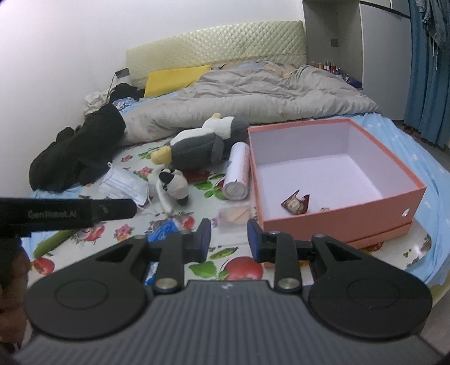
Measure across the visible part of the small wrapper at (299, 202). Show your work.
Actual size ≈ 5.6 cm
Edge pixels: (288, 212), (309, 195)
Apparent size = √((309 - 288)² + (212 - 195)²) = 27 px
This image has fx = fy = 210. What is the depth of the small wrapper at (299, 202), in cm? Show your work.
Depth = focal length · actual size / apparent size = 210 · 5.6 / 27 = 43.6 cm
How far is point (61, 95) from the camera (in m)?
1.344
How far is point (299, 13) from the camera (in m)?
1.568
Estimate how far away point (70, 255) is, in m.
0.395
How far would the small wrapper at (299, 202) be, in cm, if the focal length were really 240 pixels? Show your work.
Depth = focal length · actual size / apparent size = 240 · 5.6 / 27 = 49.8 cm
